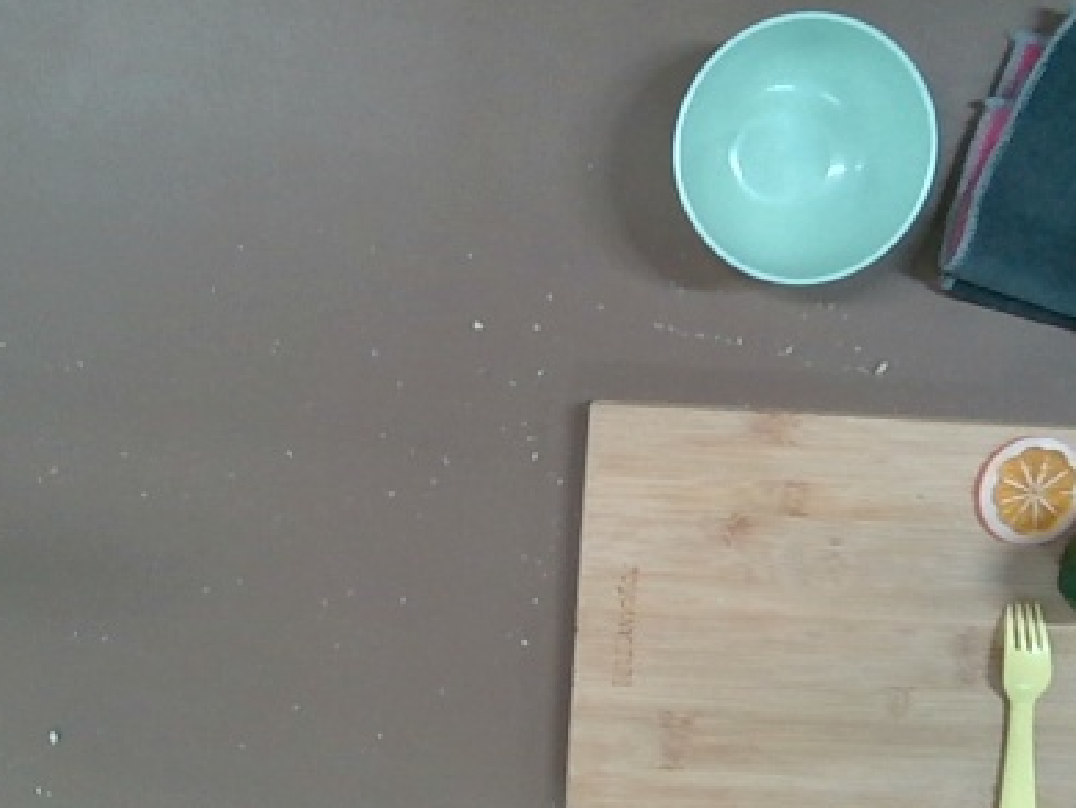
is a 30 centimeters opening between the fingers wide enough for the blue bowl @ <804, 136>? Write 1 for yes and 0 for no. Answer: 1
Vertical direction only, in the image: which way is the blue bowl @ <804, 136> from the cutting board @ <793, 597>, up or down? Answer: Up.
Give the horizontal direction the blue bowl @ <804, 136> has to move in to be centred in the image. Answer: Left.
